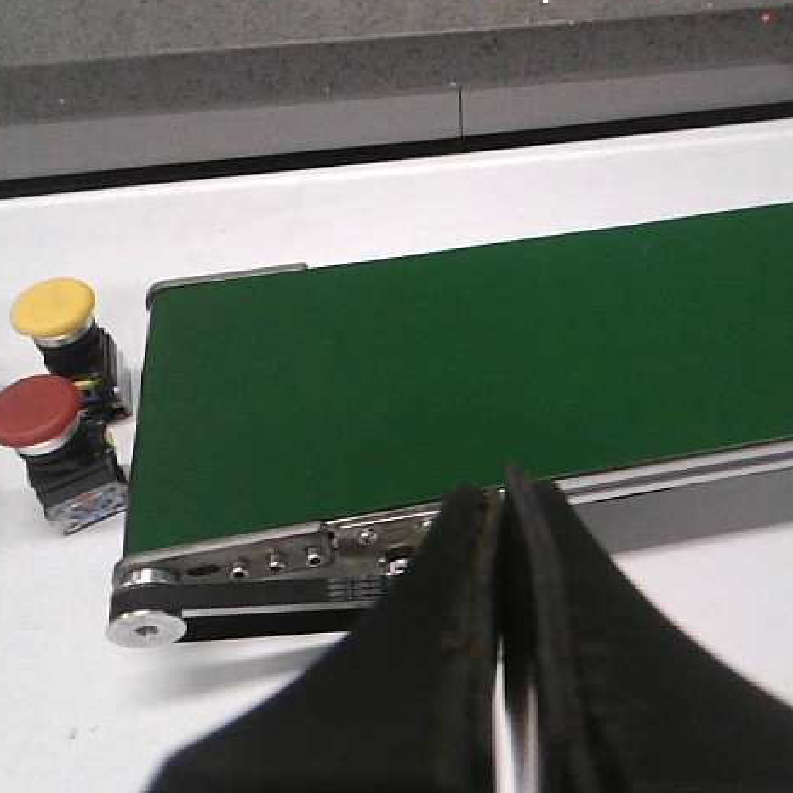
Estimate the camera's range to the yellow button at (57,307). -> Around 40.3 centimeters.
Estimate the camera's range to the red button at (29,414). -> Around 35.8 centimeters.
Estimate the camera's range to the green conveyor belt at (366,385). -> Around 37.6 centimeters.
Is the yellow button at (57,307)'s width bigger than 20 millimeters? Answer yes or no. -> Yes.
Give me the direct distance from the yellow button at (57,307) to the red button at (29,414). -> Around 6.6 centimeters.
